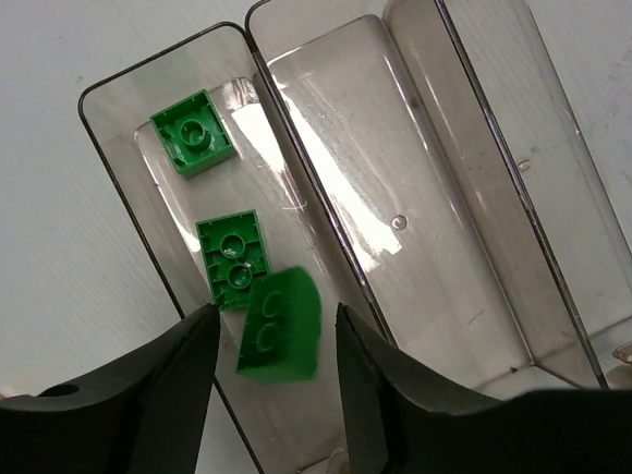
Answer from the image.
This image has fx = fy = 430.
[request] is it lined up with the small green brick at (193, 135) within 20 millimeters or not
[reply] no
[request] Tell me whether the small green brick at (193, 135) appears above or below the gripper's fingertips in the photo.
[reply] In the photo, the small green brick at (193, 135) is above the gripper's fingertips.
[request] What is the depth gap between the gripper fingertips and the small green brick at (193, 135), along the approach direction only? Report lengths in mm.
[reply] The small green brick at (193, 135) is 110 millimeters ahead.
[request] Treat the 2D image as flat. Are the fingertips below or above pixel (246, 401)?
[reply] In the 2D image, the fingertips are above pixel (246, 401).
